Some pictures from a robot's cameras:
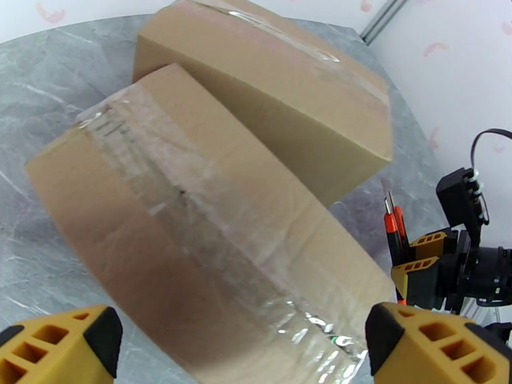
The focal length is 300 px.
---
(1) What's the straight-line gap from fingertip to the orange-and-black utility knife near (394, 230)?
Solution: 25.3 centimeters.
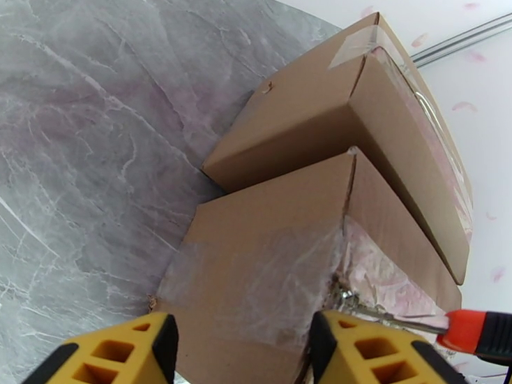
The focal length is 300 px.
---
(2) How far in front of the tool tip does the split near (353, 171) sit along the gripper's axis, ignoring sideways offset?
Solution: 5.7 centimeters.
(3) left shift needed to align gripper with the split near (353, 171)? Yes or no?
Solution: No.
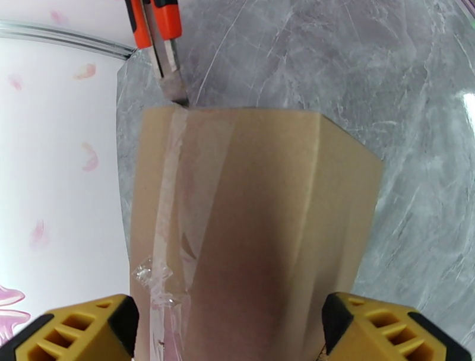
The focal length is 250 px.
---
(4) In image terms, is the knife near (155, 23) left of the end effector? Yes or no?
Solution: Yes.
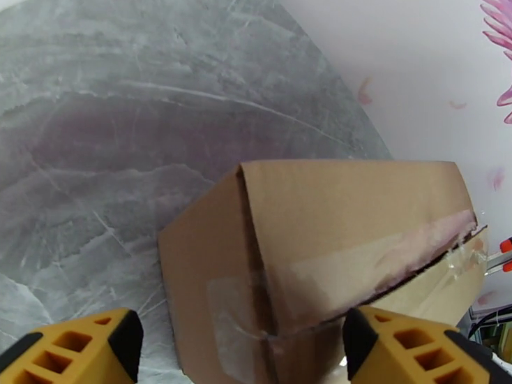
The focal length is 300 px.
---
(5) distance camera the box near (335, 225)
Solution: 11.9 centimeters.
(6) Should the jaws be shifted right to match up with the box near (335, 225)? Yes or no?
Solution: Yes.
